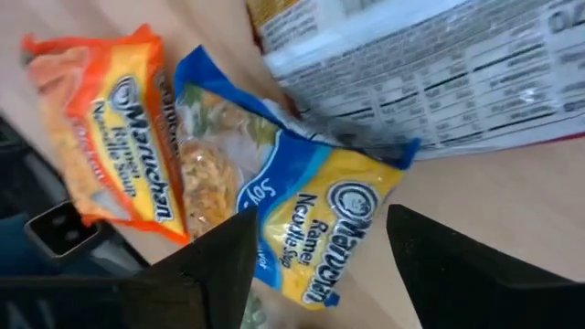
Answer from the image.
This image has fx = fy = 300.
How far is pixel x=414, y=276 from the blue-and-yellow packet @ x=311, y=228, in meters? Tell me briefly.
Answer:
Around 0.049 meters.
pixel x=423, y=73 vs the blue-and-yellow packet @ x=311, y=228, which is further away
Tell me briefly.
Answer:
It's the blue-and-yellow packet @ x=311, y=228.
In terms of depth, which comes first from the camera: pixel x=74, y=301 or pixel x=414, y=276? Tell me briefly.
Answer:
Pixel x=74, y=301 sits closer.
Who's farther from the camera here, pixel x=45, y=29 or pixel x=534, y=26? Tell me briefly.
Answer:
Farther: pixel x=45, y=29
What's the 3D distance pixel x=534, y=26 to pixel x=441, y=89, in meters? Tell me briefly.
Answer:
Roughly 0.028 meters.
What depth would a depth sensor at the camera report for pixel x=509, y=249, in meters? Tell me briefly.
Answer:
It's 0.146 meters away.
